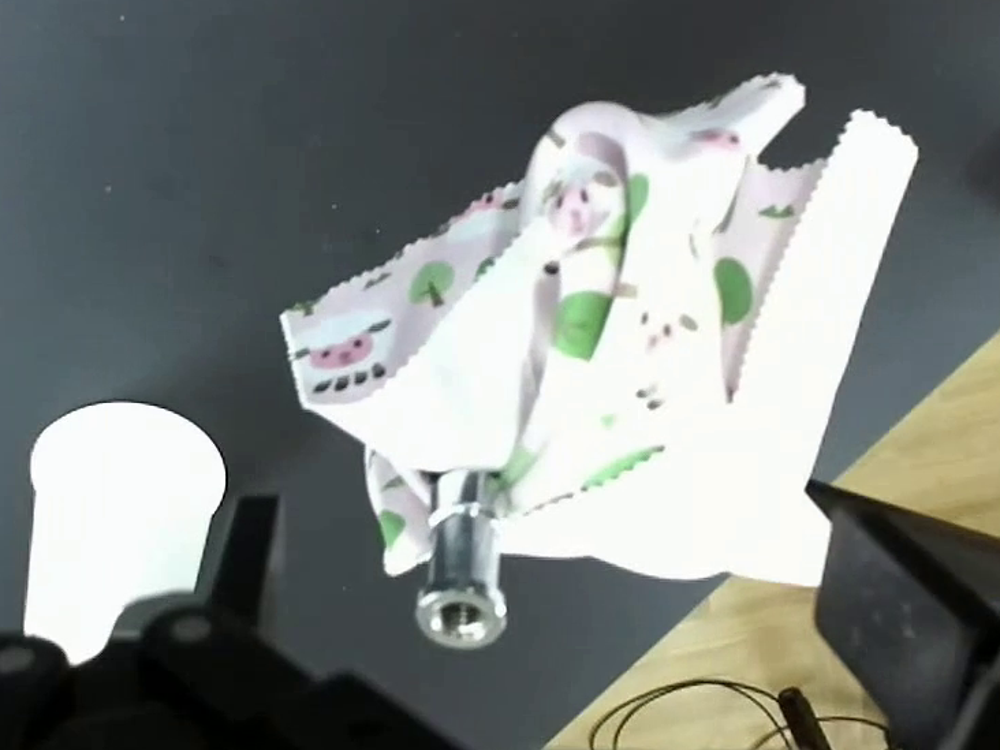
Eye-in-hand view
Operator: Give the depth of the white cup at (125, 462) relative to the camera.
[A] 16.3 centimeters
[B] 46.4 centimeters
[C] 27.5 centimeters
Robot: B
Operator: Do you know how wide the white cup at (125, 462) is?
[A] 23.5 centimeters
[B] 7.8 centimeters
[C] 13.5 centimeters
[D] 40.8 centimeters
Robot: B
